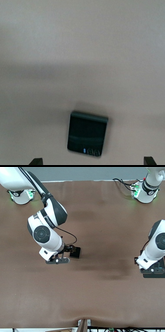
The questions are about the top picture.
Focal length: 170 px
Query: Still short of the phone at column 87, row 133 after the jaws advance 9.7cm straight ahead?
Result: yes
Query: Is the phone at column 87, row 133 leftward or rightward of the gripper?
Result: left
